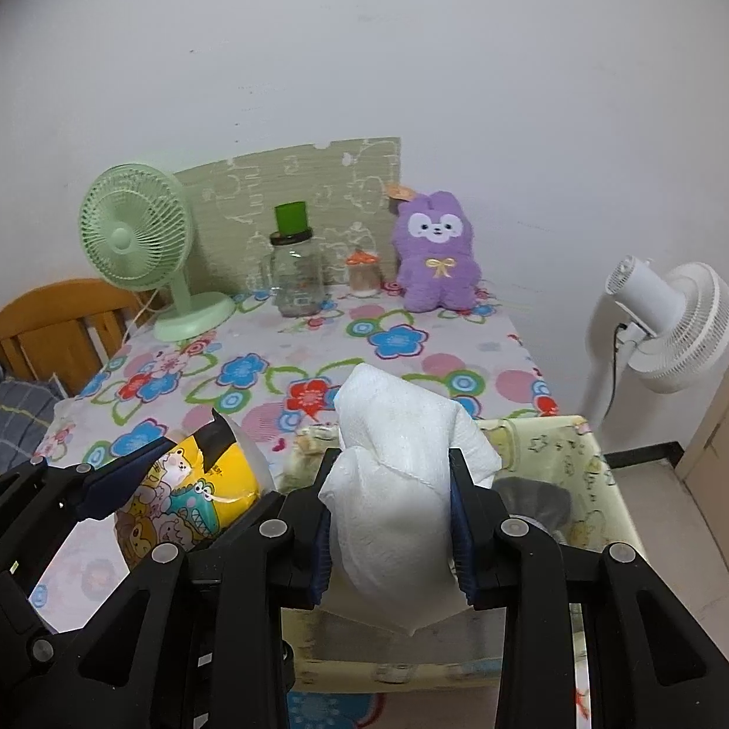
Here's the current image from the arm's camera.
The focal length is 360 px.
I'd like to know the width of the purple plush rabbit. (in mm)
121
From the camera's point of view, which is nearer: the white soft paper-towel pack or the purple plush rabbit?
white soft paper-towel pack
